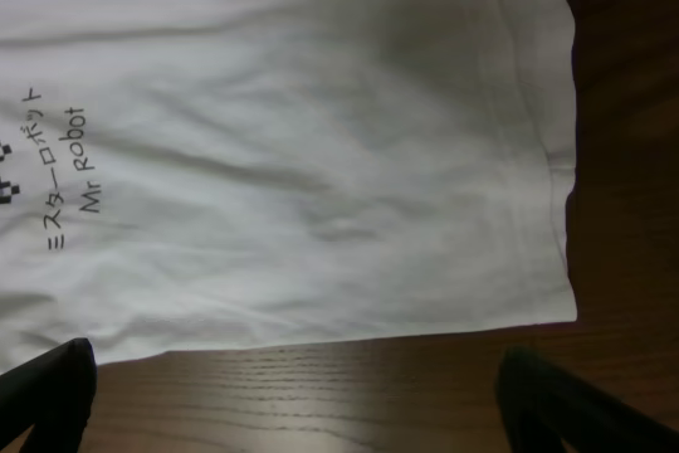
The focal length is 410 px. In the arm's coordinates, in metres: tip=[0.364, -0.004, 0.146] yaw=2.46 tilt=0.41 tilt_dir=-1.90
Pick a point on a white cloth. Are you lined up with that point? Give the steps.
White cloth: at (326, 145)
Where the gripper would land: (334, 271)
Error right in the image ≈ -0.006 m
Error up in the image ≈ 0.075 m
Image right, in the arm's axes = (cos(yaw), sin(yaw)) = (cos(2.46), sin(2.46)) = (-0.777, 0.630)
Image up, in the arm's axes = (-sin(yaw), cos(yaw)) = (-0.630, -0.777)
Move = error right · image right + error up · image up = -0.006 · (-0.777, 0.630) + 0.075 · (-0.630, -0.777) = (-0.043, -0.062) m
New position = tip + move = (0.364, -0.004) + (-0.043, -0.062) = (0.321, -0.066) m
Length of the move = √((-0.043)² + (-0.062)²) = 0.075 m
Lined up (within 0.02 m)? 0.075 ≥ 0.02, so no
